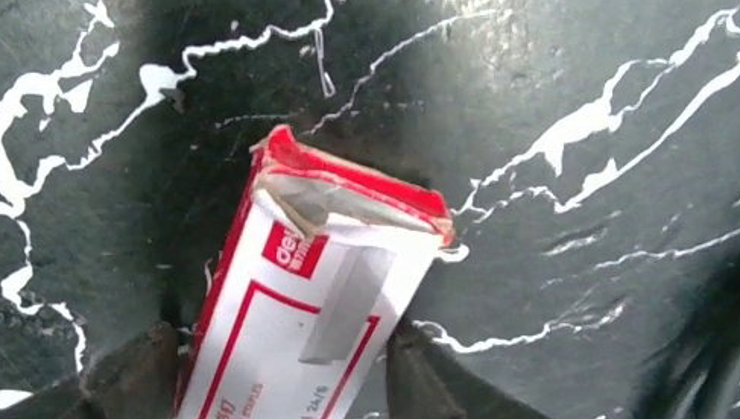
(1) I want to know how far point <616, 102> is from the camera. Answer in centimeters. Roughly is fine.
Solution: 13
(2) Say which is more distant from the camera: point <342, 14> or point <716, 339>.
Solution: point <716, 339>
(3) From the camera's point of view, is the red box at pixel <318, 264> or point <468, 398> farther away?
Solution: red box at pixel <318, 264>
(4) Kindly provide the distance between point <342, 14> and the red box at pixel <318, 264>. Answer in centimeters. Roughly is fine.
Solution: 4
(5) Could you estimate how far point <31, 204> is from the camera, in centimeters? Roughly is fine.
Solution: 13
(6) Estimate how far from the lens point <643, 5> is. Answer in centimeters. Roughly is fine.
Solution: 12
